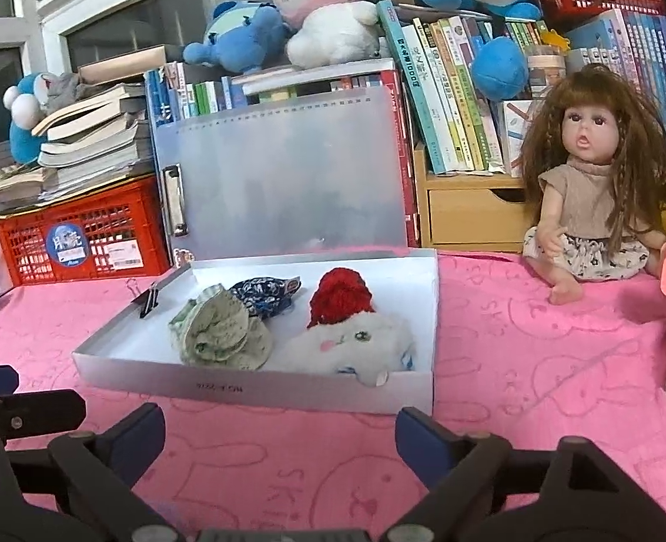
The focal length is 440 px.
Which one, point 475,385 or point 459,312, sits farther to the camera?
point 459,312

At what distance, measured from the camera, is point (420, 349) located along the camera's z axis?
330 millimetres

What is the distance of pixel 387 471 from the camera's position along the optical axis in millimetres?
225

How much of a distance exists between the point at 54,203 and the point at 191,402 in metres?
0.488

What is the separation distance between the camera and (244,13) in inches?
21.58

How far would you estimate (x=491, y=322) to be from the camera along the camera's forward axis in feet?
1.182

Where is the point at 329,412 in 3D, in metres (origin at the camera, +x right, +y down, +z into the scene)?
(-0.001, 0.092, 0.277)

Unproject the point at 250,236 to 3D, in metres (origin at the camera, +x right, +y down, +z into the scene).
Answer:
(-0.107, -0.046, 0.568)

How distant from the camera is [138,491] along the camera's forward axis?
8.61 inches

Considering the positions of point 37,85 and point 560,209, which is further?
point 37,85

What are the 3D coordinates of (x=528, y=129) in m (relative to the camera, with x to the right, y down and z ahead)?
(0.230, -0.166, 0.457)

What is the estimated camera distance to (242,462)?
24.0cm

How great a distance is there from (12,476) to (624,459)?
278mm

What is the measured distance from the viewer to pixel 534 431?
0.234 meters

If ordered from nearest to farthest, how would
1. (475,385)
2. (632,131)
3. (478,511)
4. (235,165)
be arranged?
(478,511), (475,385), (632,131), (235,165)

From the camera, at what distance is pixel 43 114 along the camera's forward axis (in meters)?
0.595

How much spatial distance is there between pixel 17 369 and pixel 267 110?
1.386ft

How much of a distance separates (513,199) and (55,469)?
20.86 inches

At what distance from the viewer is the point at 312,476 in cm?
22.6

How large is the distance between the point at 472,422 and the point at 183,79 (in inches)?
20.77

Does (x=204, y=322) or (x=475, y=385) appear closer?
(x=475, y=385)

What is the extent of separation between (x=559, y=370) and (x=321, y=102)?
395 mm

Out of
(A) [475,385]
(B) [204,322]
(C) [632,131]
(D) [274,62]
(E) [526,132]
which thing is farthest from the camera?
(D) [274,62]
